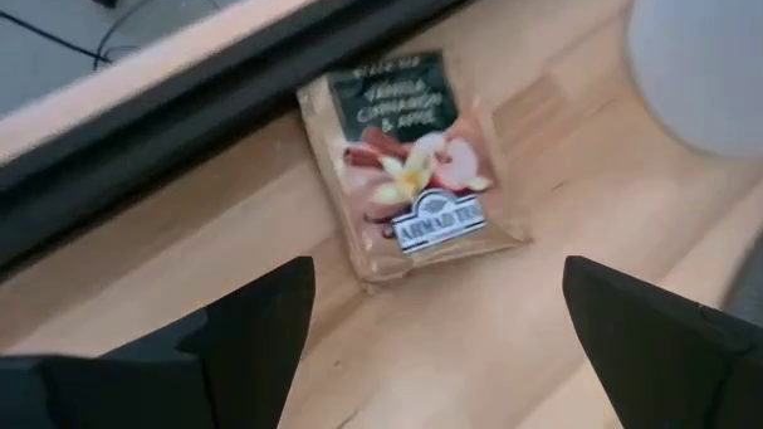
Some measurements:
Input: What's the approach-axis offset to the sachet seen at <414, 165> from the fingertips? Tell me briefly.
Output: Still 37mm.
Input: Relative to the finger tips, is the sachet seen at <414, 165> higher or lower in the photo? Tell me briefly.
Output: The sachet seen at <414, 165> is higher in the photo.
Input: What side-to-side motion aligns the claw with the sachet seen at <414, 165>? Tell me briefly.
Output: 7mm left.
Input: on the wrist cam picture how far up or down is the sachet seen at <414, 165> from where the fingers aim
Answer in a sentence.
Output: Go 21mm up.
